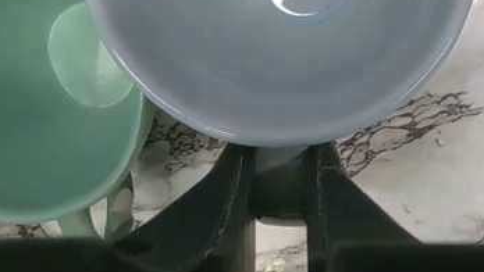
**In the camera's view, which direction should the gripper travel to reach the handle @ (77, 224), left or right?**
Left.

**Was the camera aimed too far right to have the handle @ (77, 224) centred?**
Yes.

